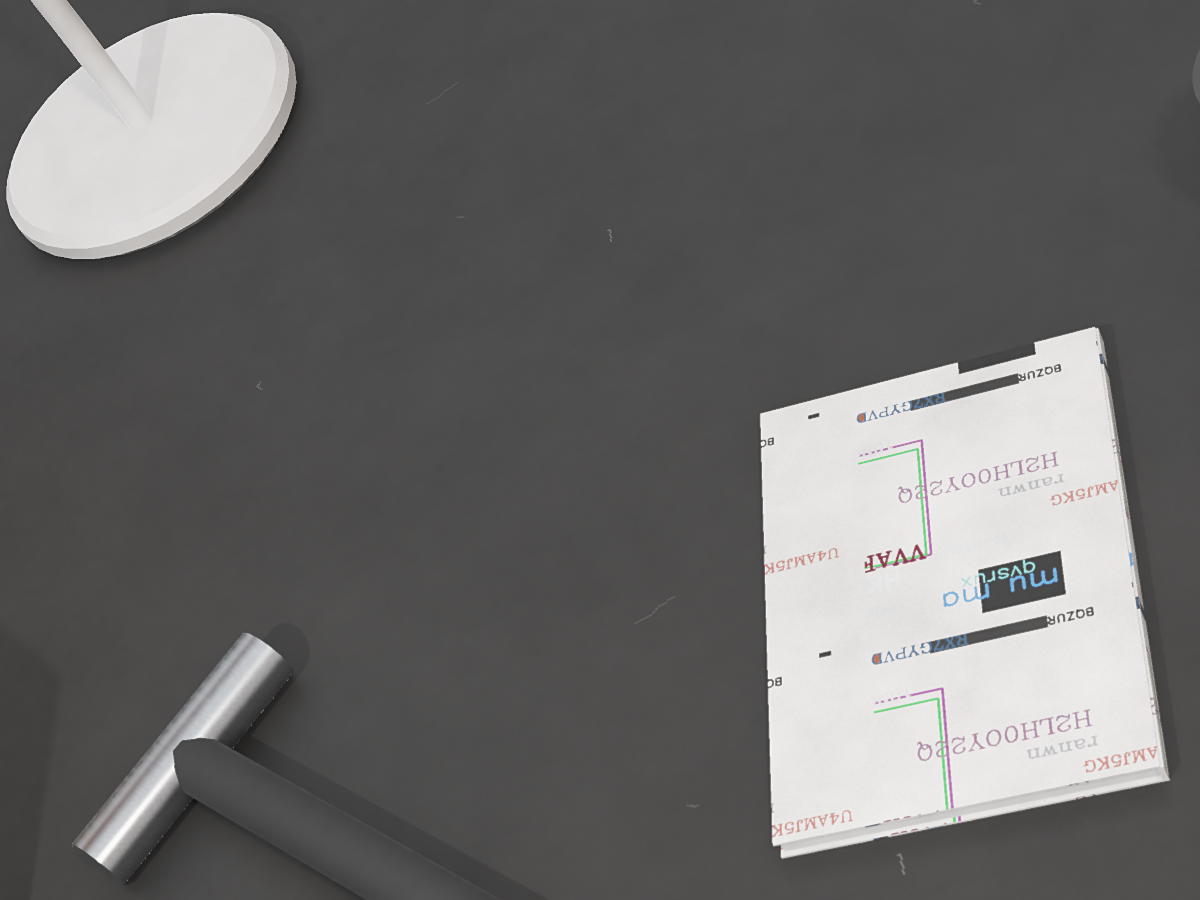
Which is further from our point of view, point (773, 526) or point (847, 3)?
point (847, 3)

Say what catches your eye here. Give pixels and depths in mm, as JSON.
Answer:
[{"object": "hammer", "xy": [251, 795], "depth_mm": 993}]

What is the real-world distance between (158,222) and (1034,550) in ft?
1.747

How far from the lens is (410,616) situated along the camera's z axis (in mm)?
1055

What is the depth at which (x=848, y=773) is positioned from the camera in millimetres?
907

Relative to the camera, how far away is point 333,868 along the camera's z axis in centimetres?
96.0

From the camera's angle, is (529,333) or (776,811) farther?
(529,333)

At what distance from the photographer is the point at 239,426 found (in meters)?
1.174

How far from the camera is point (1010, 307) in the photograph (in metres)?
1.029

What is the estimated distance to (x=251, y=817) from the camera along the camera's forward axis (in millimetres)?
991

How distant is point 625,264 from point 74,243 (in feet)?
1.047

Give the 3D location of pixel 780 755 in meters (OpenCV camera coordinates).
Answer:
(0.066, 0.111, 0.924)

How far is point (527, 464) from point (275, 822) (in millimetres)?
196

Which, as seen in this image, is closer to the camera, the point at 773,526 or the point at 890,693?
the point at 890,693

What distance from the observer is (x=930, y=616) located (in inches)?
36.83

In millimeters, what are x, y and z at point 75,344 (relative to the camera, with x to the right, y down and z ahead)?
(-261, -52, 1263)

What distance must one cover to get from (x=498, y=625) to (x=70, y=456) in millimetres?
284

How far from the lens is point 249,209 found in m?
1.276
